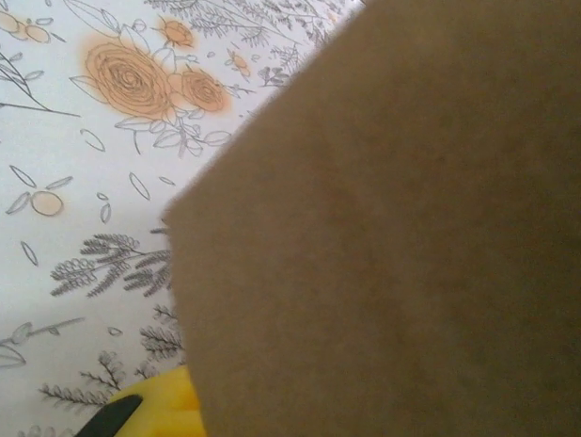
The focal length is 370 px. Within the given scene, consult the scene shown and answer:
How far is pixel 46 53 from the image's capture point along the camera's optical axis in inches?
5.81

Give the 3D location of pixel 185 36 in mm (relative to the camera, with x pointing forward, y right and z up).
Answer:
(214, -61, 107)

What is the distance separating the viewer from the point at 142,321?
129 mm

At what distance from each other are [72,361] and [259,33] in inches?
9.93

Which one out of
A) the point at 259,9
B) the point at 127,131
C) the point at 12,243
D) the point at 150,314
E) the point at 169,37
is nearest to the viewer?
the point at 12,243

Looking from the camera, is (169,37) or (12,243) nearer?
(12,243)

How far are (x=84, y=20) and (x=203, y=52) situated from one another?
0.223 ft

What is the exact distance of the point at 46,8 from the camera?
156 mm

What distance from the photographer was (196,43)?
0.716 feet

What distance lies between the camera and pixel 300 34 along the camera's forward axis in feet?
1.089

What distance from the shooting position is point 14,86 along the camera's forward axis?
5.24 inches

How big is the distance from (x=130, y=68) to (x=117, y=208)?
77mm

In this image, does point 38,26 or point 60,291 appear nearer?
point 60,291

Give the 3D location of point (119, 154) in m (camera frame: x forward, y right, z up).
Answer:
(0.151, -0.070, 0.026)

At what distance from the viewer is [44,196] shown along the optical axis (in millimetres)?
124

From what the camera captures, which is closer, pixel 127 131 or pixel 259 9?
pixel 127 131

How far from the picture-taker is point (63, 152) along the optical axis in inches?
5.32

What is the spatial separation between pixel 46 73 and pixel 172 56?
71 millimetres

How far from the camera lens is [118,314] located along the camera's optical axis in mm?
125

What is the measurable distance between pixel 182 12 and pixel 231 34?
0.126 feet

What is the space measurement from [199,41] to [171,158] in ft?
0.312

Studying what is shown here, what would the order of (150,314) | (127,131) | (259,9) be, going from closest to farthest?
(150,314) → (127,131) → (259,9)

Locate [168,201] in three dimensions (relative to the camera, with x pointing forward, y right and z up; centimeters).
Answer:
(15.8, -5.3, 0.7)
